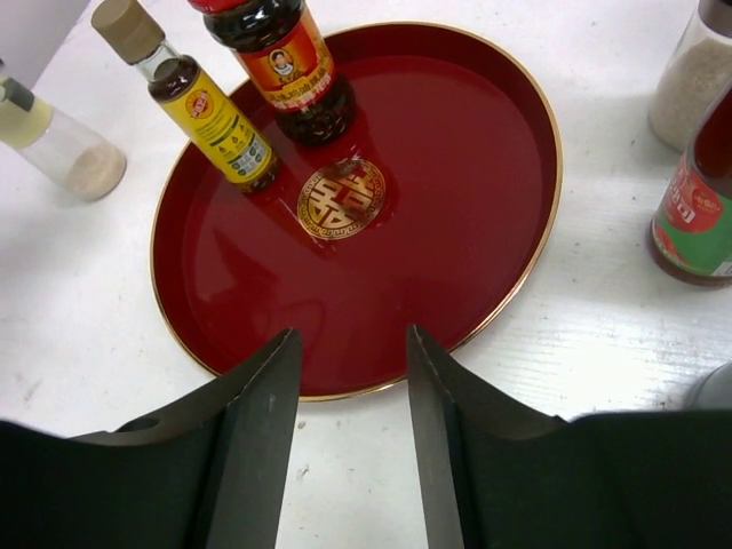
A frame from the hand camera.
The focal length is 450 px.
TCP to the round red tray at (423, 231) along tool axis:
0.135 meters.
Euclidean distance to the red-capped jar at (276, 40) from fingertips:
0.214 meters.
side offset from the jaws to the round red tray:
Right: 0.043 meters.
